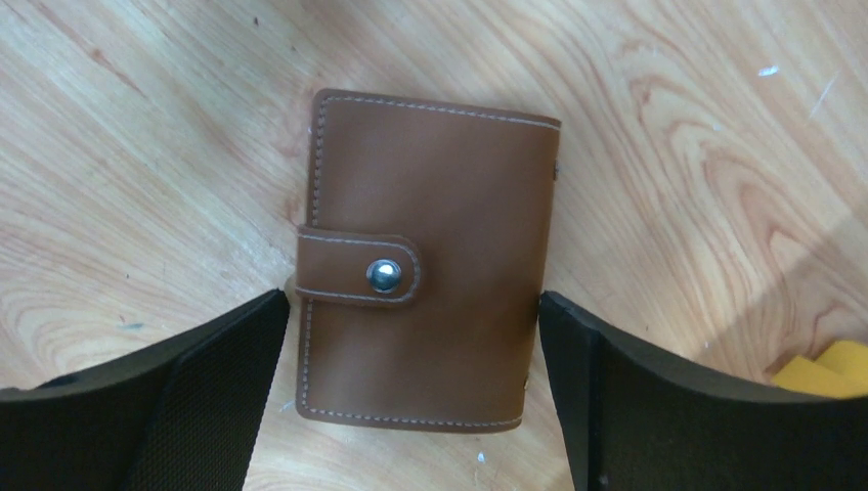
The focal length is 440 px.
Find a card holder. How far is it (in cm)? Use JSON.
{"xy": [425, 257], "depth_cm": 13.2}
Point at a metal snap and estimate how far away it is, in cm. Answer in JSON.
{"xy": [384, 274], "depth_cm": 12.9}
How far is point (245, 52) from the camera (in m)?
0.140
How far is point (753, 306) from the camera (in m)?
0.166
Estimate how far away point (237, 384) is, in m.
0.111
